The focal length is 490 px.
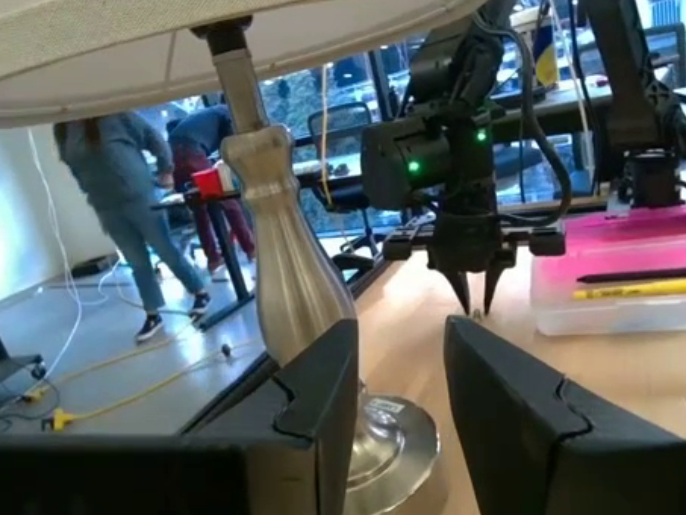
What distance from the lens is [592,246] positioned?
52.6 cm

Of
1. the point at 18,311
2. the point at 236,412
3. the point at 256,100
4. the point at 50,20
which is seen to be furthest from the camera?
the point at 18,311

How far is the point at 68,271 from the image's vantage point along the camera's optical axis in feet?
15.622

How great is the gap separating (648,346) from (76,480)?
1.536 feet

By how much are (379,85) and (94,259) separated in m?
3.382

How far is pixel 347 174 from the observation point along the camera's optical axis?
2025 mm

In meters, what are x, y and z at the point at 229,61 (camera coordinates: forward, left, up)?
(0.255, 0.059, 0.101)

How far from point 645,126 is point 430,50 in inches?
12.56

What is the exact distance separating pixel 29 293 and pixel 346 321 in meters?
5.231

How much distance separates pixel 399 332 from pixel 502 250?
0.506ft

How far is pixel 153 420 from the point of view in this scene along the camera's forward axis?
2070 millimetres

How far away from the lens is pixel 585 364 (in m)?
0.410

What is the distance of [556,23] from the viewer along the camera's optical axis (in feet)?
3.750

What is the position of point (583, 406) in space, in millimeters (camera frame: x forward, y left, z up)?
(66, -33, -21)

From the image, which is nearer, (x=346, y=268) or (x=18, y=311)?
(x=346, y=268)

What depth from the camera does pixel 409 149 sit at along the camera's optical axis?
425mm

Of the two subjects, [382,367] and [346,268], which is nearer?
[382,367]

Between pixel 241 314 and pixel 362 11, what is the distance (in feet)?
9.226

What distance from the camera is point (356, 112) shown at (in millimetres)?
3071

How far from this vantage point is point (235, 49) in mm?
255

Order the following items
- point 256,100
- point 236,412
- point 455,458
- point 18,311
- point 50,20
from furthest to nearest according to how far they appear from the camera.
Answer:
1. point 18,311
2. point 455,458
3. point 256,100
4. point 50,20
5. point 236,412

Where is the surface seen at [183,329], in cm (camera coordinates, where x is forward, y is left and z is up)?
(297.9, 95.9, -43.5)

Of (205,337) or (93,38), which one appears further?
(205,337)
